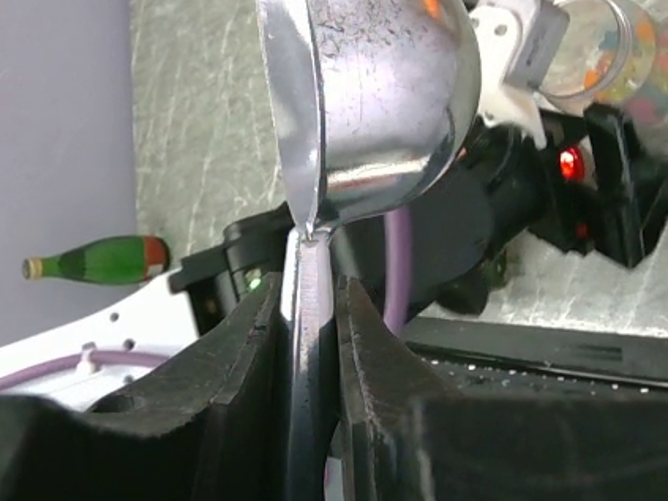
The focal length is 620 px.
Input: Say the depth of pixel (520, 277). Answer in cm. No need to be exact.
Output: 52 centimeters
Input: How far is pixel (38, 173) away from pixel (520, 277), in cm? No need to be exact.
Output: 68 centimeters
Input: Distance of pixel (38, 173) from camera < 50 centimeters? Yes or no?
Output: No
